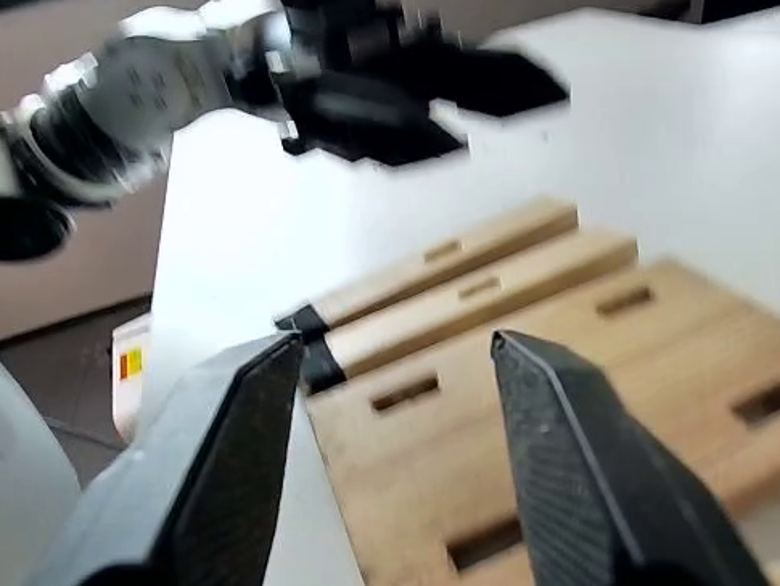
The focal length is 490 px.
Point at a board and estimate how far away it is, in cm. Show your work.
Pixel: (537, 222)
Edge pixels: (283, 329), (575, 206)
Size in pixels = sqrt((575 - 283)^2 + (329 - 206)^2) = 317 px
Physical size ≈ 21.6 cm
Distance = focal length * physical size / size in pixels = 490 * 21.6 / 317 = 33.4 cm
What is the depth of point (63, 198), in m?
0.316
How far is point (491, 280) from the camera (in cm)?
29.9
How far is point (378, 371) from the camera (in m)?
0.274
